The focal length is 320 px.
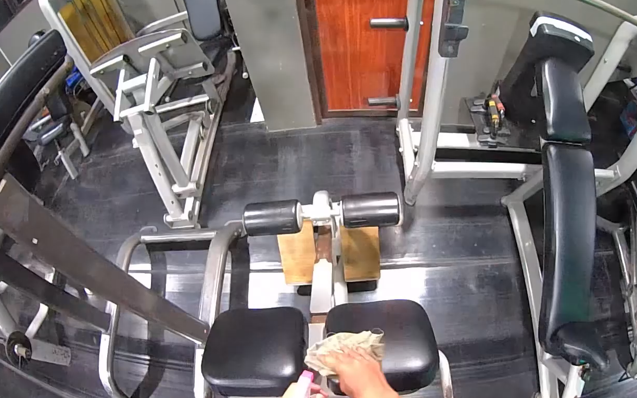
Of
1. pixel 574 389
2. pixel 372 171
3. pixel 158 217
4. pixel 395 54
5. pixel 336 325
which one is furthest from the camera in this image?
pixel 158 217

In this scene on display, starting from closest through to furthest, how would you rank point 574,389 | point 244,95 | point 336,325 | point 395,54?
point 336,325 < point 574,389 < point 395,54 < point 244,95

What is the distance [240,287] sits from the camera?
1525mm

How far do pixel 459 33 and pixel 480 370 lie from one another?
1323 millimetres

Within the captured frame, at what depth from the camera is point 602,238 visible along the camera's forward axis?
1.306m

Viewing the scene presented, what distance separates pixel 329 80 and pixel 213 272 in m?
1.190

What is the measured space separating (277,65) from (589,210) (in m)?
1.609

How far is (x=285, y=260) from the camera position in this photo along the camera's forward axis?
139.3 centimetres

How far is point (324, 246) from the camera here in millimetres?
1127

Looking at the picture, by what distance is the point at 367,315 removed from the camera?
676 mm

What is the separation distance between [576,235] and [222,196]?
180.2cm

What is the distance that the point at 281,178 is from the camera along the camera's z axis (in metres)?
1.784

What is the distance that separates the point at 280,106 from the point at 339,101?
356mm

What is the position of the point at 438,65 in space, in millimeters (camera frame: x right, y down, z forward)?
(351, -420, 871)

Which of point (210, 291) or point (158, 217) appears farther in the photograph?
point (158, 217)

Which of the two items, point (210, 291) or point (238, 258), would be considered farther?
point (238, 258)

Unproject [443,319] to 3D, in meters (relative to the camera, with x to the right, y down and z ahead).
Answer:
(0.565, 0.543, 1.299)

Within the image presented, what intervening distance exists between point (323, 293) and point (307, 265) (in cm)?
45.6

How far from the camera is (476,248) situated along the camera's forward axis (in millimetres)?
1462

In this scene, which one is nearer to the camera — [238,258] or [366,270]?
[366,270]

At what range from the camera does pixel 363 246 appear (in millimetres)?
1338

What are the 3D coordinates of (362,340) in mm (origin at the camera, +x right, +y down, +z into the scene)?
(85, 286, 600)

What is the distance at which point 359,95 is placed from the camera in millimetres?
1819
